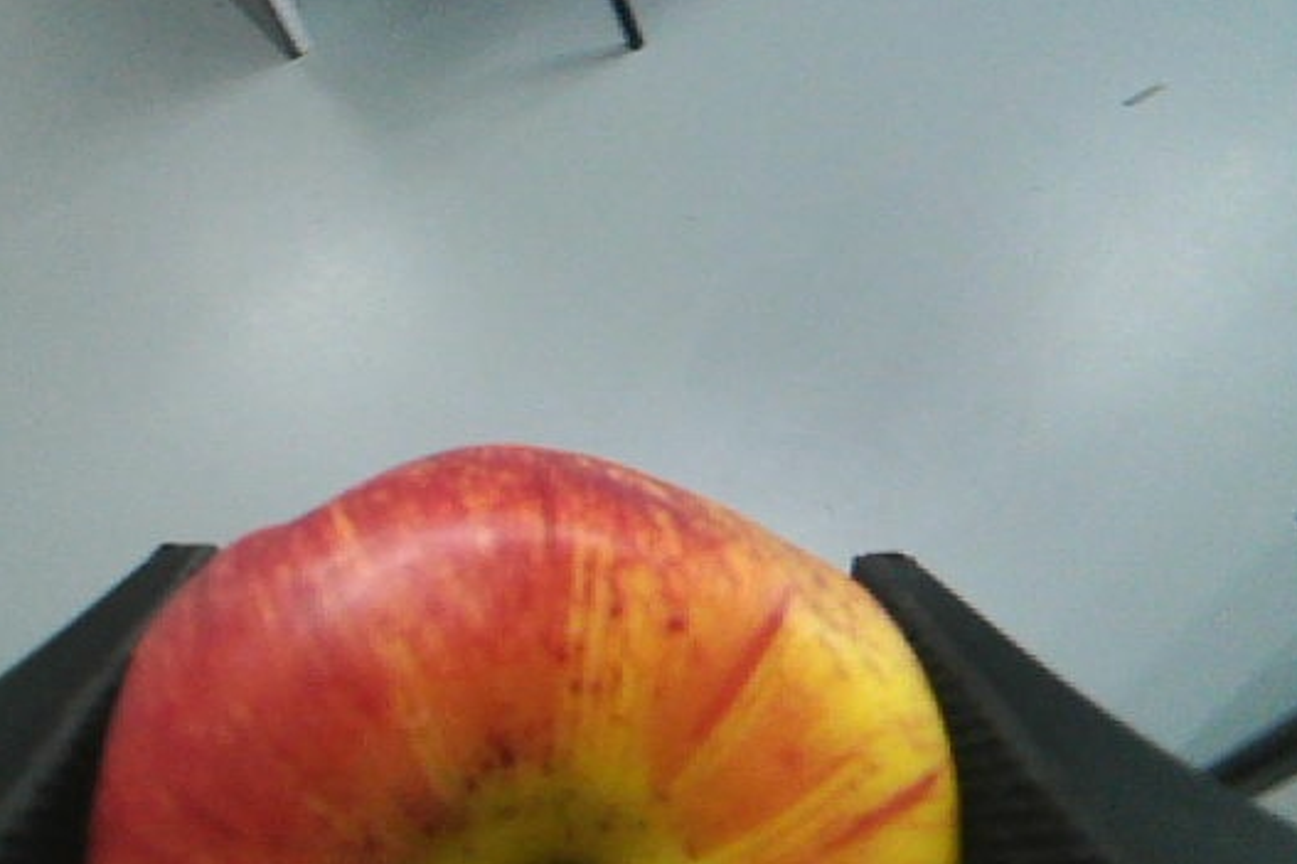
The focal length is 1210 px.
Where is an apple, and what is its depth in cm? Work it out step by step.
Pixel: (520, 705)
Edges: (116, 704), (933, 704)
Size in the image = 933 − 116 = 817 px
Physical size ≈ 6.8 cm
Depth = focal length × physical size ÷ size in the image = 1210 × 6.8 ÷ 817 = 10.1 cm
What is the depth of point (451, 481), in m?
0.106
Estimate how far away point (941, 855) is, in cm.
9.6
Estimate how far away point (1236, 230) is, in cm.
120.9
